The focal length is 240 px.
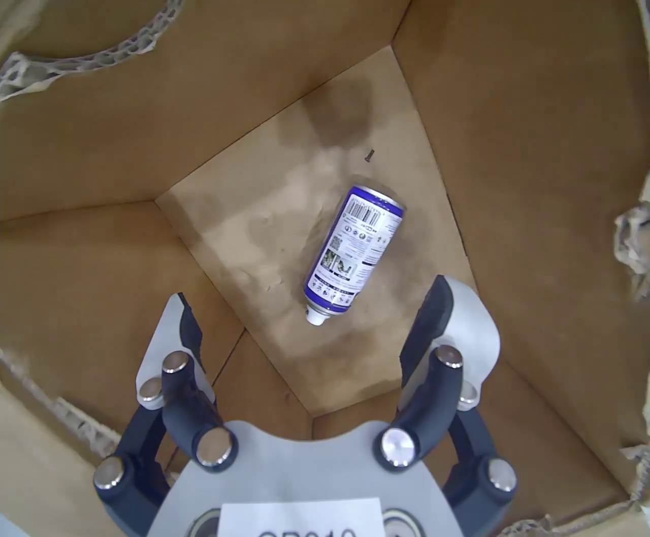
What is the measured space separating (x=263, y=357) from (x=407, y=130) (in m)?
0.246

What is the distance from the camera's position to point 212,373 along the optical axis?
0.190m

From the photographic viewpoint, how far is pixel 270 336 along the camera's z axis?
0.253 metres

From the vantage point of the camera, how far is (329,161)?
0.634ft

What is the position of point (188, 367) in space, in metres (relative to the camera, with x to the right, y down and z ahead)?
(-0.042, 0.034, 0.080)

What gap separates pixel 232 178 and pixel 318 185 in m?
0.070

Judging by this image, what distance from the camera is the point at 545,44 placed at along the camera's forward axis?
0.064 m

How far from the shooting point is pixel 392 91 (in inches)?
6.80

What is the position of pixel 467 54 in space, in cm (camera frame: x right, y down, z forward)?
(6.5, -9.1, 9.8)

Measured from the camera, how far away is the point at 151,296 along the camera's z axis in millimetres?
170

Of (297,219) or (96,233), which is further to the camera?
(297,219)

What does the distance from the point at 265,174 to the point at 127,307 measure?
133 millimetres

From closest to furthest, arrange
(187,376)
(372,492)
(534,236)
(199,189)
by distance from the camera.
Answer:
(372,492), (187,376), (534,236), (199,189)

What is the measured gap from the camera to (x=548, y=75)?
69 millimetres

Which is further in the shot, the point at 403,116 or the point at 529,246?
the point at 403,116

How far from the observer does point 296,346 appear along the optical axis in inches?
10.09

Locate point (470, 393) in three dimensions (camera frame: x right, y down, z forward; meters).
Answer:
(0.048, 0.040, 0.075)

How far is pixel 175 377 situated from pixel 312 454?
0.048m

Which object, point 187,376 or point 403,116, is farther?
point 403,116

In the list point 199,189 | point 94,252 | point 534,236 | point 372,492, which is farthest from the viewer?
point 199,189

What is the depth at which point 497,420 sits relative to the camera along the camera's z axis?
181 millimetres

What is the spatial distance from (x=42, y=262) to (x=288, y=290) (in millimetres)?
164

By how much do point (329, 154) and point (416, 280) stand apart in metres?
0.134
